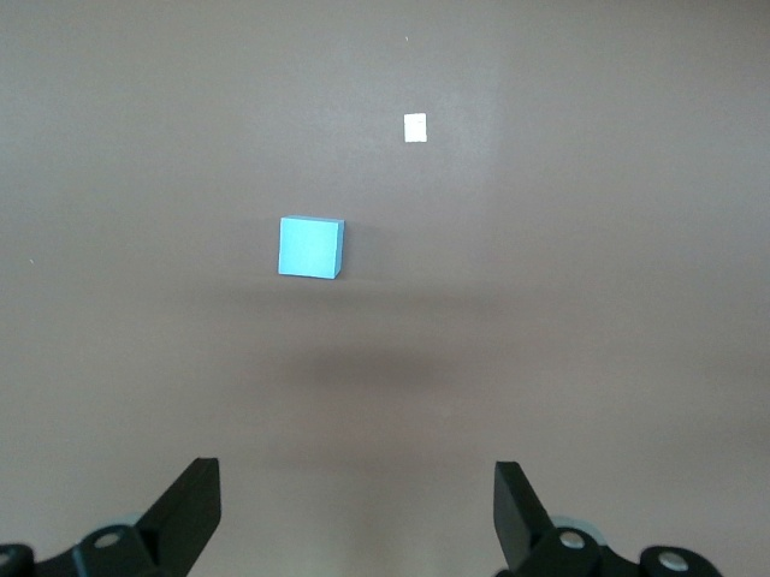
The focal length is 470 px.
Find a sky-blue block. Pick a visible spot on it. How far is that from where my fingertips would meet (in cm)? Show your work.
Where the fingertips would meet: pixel (359, 469), depth ≈ 16.4 cm
Sky-blue block: pixel (311, 241), depth ≈ 48.3 cm
Forward = object depth - fingertip depth = 48.3 - 16.4 = 31.9 cm
Right of the fingertips ≈ -7.0 cm
Down from the fingertips ≈ -11.7 cm
Distance = sqrt(forward^2 + right^2 + down^2) = sqrt(31.9^2 + (-7.0)^2 + (-11.7)^2) = 34.7 cm
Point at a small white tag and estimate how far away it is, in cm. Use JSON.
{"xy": [415, 123], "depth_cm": 52.1}
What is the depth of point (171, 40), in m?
0.50
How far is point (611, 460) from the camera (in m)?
0.61
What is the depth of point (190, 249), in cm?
54.7
